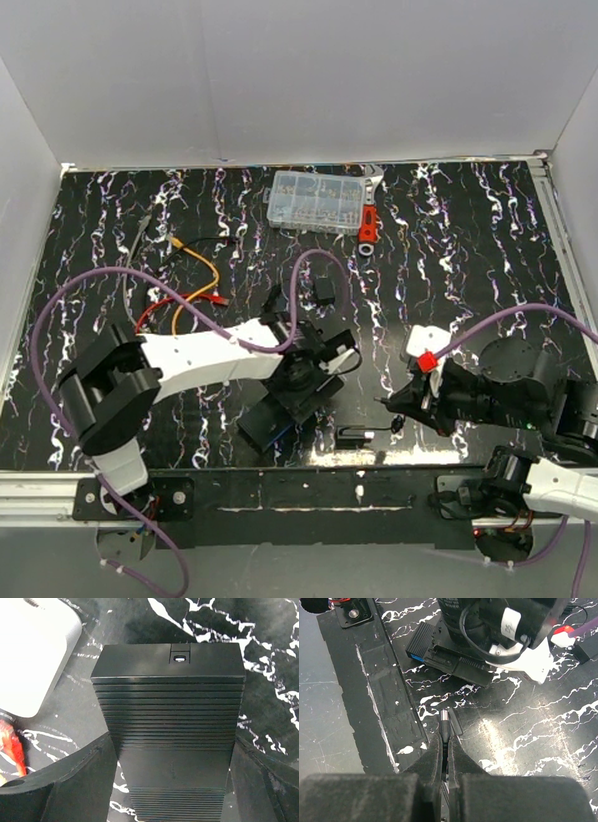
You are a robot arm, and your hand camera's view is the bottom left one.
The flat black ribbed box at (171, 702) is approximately 6 cm in width.
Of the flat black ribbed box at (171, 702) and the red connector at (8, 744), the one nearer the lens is the flat black ribbed box.
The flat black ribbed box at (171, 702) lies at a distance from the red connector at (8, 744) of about 15 cm.
